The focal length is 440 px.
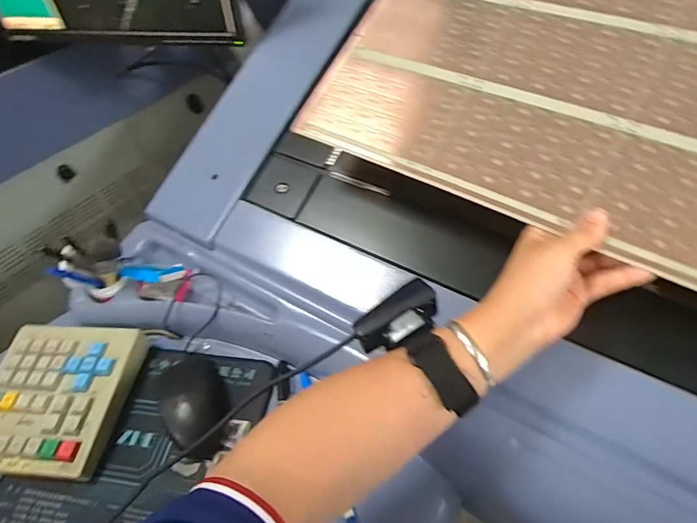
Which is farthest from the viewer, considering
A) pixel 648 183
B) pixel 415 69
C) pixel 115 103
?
pixel 115 103

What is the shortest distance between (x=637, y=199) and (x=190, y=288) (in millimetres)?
475

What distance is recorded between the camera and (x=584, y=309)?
0.352 meters

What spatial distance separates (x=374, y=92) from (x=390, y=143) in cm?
6.6

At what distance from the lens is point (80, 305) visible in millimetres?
581

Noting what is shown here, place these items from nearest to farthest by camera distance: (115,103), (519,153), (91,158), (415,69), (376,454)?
(376,454), (519,153), (415,69), (91,158), (115,103)

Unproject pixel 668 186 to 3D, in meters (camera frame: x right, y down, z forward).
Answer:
(0.254, -0.059, 0.344)

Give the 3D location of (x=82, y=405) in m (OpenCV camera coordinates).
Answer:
(-0.283, 0.153, 0.474)

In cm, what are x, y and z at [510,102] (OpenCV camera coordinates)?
(15.3, -14.9, 41.1)

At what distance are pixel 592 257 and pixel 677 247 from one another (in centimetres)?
5.8

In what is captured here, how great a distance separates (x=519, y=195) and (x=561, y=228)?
46mm

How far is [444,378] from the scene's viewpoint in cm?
30.2

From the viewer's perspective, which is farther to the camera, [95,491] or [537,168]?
[95,491]

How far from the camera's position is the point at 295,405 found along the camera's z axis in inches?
12.05

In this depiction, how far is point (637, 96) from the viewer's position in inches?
14.83

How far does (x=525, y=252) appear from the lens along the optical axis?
0.353m

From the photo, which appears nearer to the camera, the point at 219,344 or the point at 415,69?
the point at 415,69

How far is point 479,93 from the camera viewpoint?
42.2 centimetres

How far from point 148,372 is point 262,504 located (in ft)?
1.057

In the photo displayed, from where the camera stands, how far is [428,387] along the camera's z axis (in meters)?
0.300

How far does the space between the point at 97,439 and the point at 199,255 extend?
0.229 metres

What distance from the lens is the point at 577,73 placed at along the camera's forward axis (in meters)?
0.402

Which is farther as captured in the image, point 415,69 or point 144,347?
point 144,347
